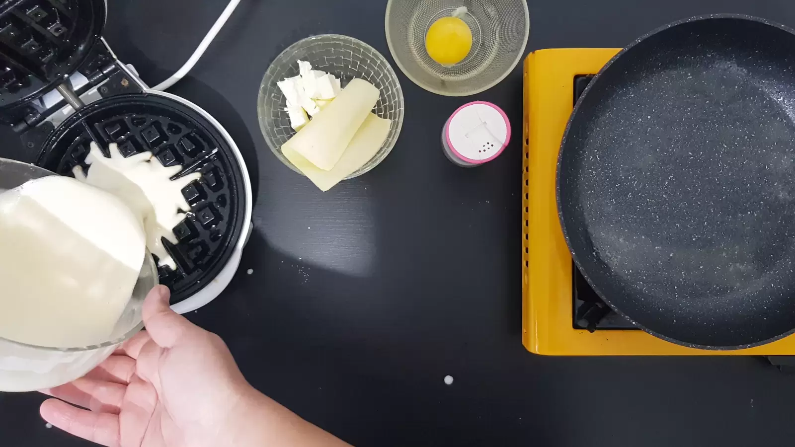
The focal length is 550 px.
What's the distance to the salt shaker from the camera position in meters? Tell me briefly.
The depth at the salt shaker is 0.458 m.

What's the straight distance from the glass bowl with cheese at pixel (x=341, y=69) over to the salt shaker at pixel (x=475, y=133) in meters? Use a full sentence.
A straight line from the glass bowl with cheese at pixel (x=341, y=69) to the salt shaker at pixel (x=475, y=133) would be 0.141 m long.

Checking: how far is the glass bowl with cheese at pixel (x=341, y=69) from my camera right now in meters? Use a full sentence.
The distance between the lens and the glass bowl with cheese at pixel (x=341, y=69) is 0.501 m.

What's the actual width across the sliced cheese at pixel (x=349, y=157) in meters? Use a full sentence.
Measured across, the sliced cheese at pixel (x=349, y=157) comes to 0.086 m.

